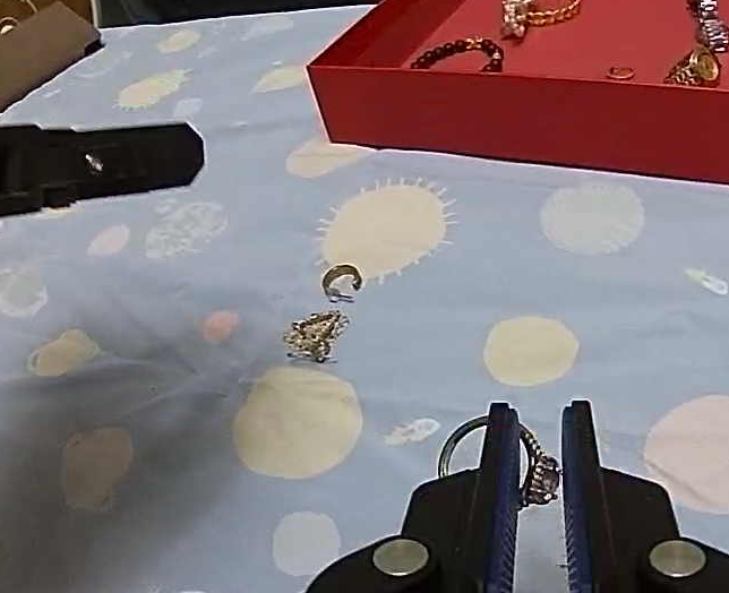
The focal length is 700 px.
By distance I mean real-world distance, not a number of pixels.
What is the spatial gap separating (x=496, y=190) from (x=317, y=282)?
3.72 inches

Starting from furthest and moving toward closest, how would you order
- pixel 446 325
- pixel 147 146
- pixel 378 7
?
pixel 378 7 > pixel 446 325 > pixel 147 146

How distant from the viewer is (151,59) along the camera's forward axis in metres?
0.583

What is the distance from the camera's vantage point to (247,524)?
0.235m

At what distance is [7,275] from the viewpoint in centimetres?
39.8

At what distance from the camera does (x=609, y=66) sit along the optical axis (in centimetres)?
38.1

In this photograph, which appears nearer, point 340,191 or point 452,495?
point 452,495

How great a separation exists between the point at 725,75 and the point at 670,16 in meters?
0.089

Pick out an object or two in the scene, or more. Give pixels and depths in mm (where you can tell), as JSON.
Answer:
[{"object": "ring", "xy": [540, 470]}, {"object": "red tray", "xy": [539, 142], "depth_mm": 318}]

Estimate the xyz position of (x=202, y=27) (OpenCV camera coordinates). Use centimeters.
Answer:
(-16.2, -24.2, 60.7)

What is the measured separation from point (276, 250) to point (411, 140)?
0.092m

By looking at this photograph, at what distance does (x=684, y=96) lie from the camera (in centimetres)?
26.1

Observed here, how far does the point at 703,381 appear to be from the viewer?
218mm

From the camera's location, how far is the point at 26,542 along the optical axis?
0.253 m

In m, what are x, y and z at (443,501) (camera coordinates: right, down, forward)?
(0.010, 0.029, 0.096)

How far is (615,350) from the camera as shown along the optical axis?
239 mm

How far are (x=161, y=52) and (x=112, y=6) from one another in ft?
3.263

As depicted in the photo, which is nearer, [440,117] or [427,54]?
[440,117]
